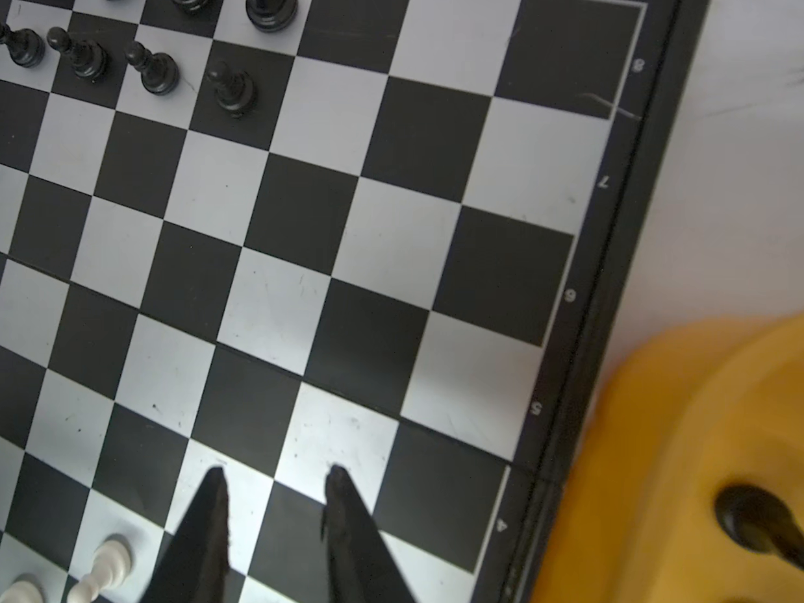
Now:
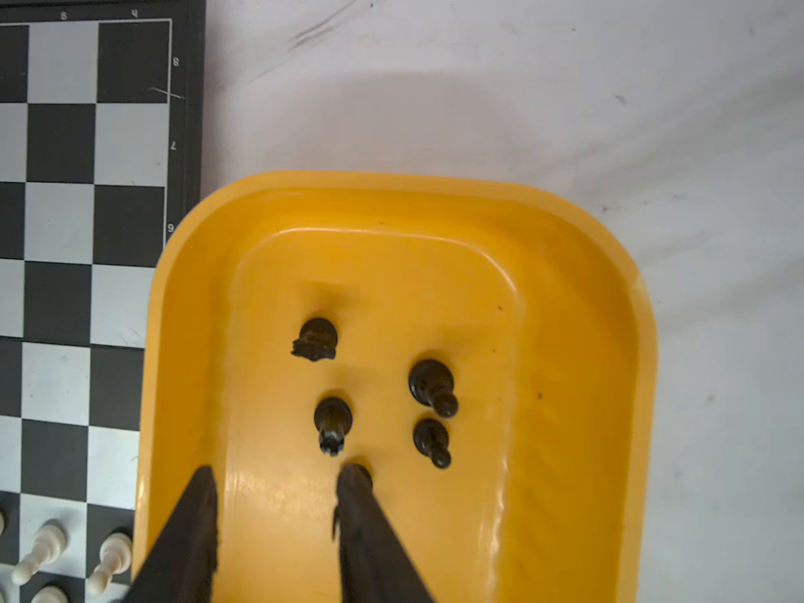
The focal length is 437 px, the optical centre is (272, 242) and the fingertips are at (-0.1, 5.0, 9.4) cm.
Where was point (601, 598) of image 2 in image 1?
out of view
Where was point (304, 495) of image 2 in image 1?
out of view
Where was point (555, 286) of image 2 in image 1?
out of view
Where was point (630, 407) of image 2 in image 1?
out of view
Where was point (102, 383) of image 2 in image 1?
[404, 475]
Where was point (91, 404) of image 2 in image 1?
[380, 496]
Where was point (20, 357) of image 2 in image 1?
[293, 401]
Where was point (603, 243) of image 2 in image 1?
out of view
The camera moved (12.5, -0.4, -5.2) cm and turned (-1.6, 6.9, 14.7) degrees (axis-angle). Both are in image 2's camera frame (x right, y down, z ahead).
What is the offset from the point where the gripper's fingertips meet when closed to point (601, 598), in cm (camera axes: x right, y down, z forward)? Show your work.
In image 1: out of view, so can't triangulate
Depth by eye ≈ 14.0 cm
Right of the camera ≈ 10.6 cm
Down from the camera ≈ 10.7 cm
From the fingertips = (right, down, depth) − fingertips = (10.6, 10.7, 14.0) − (-0.1, 5.0, 9.4) = (10.7, 5.7, 4.6) cm
Between the fingers? no
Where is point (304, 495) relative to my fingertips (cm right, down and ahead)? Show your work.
In image 1: out of view, so can't triangulate
Depth by eye ≈ 21.1 cm
Right of the camera ≈ 1.6 cm
Down from the camera ≈ 11.5 cm
From the fingertips = (right, down, depth) − fingertips = (1.6, 11.5, 21.1) − (-0.1, 5.0, 9.4) = (1.7, 6.5, 11.7) cm
Between the fingers? no
